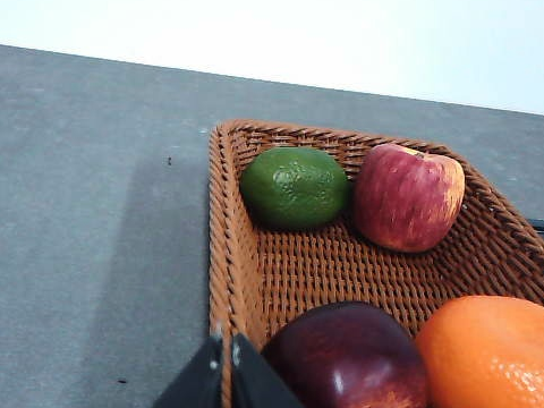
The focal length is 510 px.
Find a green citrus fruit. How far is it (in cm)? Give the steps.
Pixel: (295, 188)
Edges: (294, 146), (294, 230)
Apparent size = 230 - 146 = 84 px
True size ≈ 5.9 cm
Distance = focal length · true size / apparent size = 510 · 5.9 / 84 = 35.8 cm
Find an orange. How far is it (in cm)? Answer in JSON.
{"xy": [506, 374], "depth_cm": 20.6}
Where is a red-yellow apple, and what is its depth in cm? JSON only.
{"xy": [408, 196], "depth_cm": 33.1}
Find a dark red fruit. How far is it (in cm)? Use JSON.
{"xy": [353, 372], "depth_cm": 19.4}
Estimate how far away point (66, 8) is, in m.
0.665
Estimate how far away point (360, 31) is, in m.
0.692
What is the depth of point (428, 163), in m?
0.335
